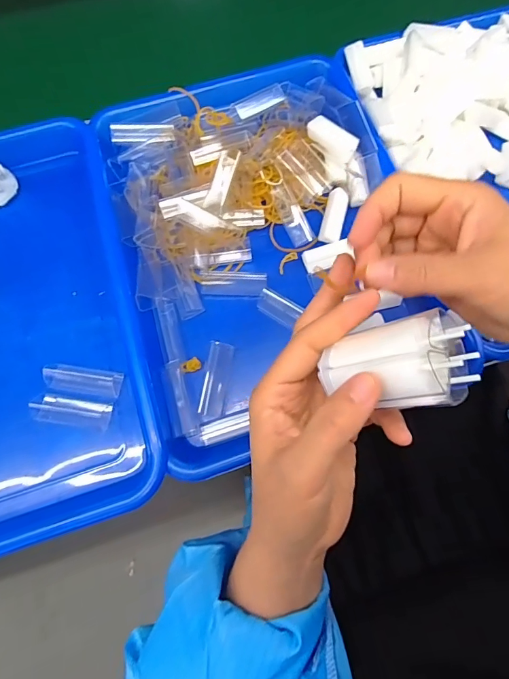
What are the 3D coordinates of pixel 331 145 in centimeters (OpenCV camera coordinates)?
(6.7, -17.0, 34.0)

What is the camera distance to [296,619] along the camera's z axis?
0.23 meters

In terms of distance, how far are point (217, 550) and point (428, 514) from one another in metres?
0.20

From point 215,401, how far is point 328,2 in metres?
1.60

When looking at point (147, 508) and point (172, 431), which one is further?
point (147, 508)

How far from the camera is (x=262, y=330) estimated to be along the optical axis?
0.35 m

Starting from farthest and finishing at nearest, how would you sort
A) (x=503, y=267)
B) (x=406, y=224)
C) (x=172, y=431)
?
(x=172, y=431) > (x=406, y=224) > (x=503, y=267)

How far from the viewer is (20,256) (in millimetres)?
363

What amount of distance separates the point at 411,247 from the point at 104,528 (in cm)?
128.0

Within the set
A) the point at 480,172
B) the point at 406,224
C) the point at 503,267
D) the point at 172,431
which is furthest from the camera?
the point at 480,172

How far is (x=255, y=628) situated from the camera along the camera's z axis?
0.748ft

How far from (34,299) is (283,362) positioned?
244 millimetres

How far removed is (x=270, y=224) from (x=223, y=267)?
5.5 cm

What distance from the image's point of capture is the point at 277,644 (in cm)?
22.4

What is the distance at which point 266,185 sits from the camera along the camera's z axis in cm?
35.0

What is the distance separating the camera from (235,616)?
231mm

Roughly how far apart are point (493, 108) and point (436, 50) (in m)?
0.08

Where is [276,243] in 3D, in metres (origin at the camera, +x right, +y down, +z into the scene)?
(0.020, -0.085, 0.348)

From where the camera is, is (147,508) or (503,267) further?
(147,508)

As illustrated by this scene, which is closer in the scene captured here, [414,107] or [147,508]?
[414,107]

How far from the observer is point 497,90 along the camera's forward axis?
356mm

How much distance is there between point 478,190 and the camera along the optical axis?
19.5cm

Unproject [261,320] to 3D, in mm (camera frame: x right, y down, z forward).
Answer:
(8, -18, 351)
